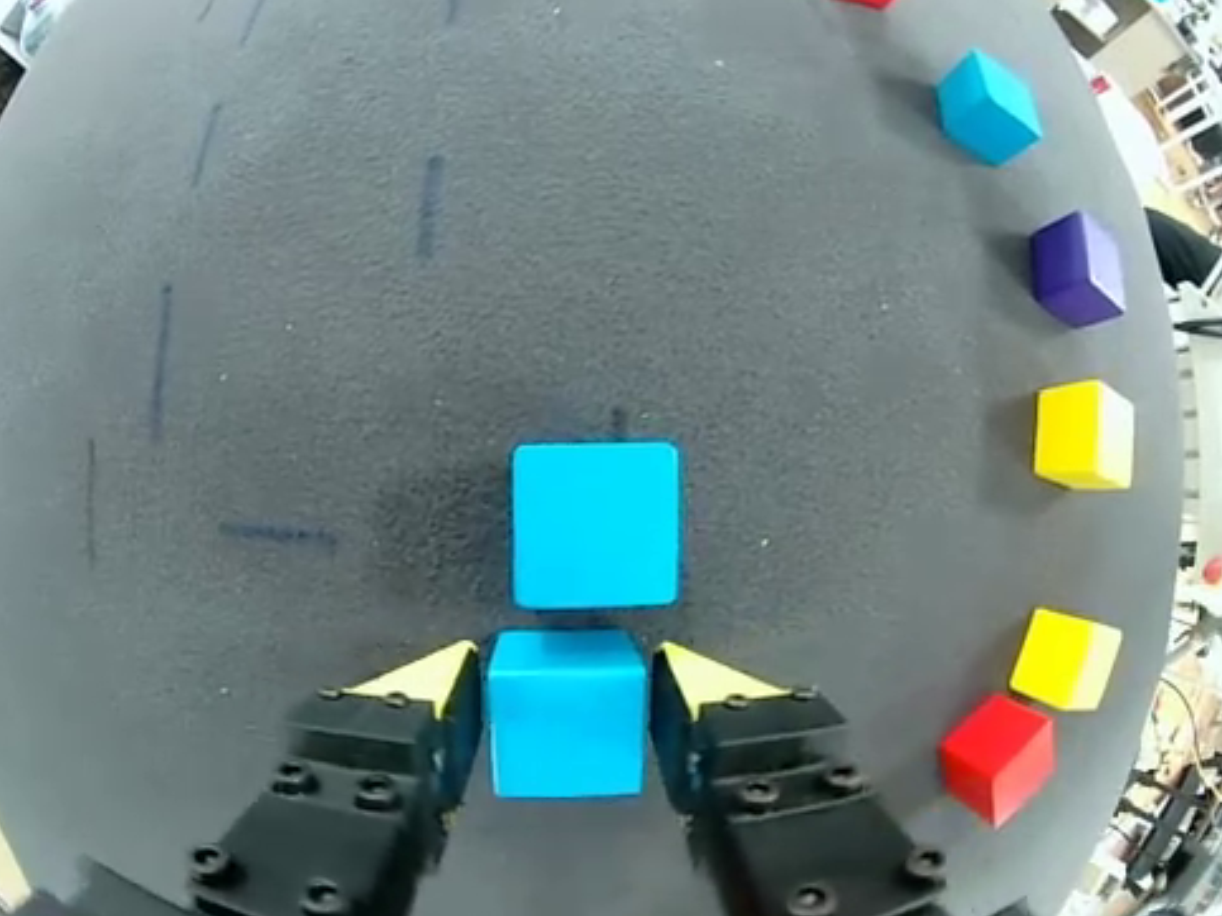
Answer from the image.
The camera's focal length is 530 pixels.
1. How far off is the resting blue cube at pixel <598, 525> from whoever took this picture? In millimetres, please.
96 millimetres
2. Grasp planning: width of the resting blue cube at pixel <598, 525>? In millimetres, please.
32 millimetres
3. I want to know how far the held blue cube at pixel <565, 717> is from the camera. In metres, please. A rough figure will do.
0.09 metres
